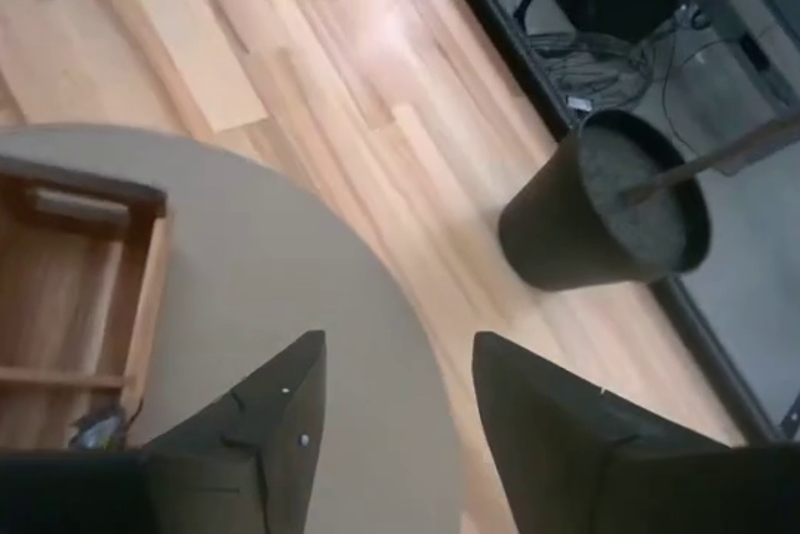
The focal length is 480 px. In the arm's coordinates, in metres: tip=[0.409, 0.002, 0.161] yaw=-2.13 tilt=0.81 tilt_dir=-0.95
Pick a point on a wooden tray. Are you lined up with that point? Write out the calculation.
Wooden tray: pixel (33, 346)
Going straight down, the gripper lands at: (261, 413)
Offset right in the image: about -0.110 m
Offset up in the image: about 0.025 m
Image right, in the arm's axes = (cos(yaw), sin(yaw)) = (cos(-2.13), sin(-2.13)) = (-0.531, -0.848)
Image up, in the arm's axes = (-sin(yaw), cos(yaw)) = (0.848, -0.531)
Move = offset right * image right + offset up * image up = -0.110 * (-0.531, -0.848) + 0.025 * (0.848, -0.531) = (0.080, 0.080) m
Target = tip + move = (0.409, 0.002) + (0.080, 0.080) = (0.489, 0.082) m
Length of the move = sqrt(0.080^2 + 0.080^2) = 0.113 m
Lined up (within 0.02 m)? 0.113 >= 0.02, so no
